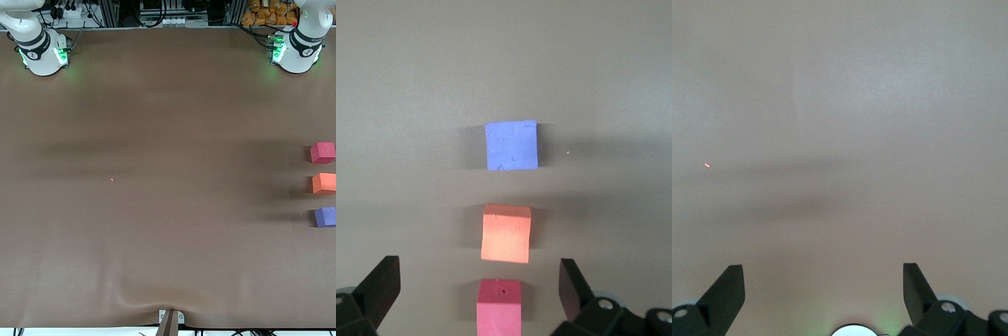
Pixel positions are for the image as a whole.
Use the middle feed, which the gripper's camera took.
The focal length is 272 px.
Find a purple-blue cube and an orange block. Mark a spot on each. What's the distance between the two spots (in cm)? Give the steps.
Purple-blue cube: at (510, 145), depth ≈ 32.8 cm
Orange block: at (507, 233), depth ≈ 34.8 cm
Offset across the image ≈ 11.1 cm
Depth offset = 34.8 - 32.8 = 2.0 cm
Straight-line distance = sqrt(offset across the image^2 + depth offset^2) = sqrt(11.1^2 + 2.0^2) = 11.3 cm
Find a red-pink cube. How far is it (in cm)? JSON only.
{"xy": [498, 308], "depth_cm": 36.1}
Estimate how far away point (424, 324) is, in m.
0.431
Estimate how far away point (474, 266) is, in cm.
41.5
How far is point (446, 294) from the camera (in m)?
0.423
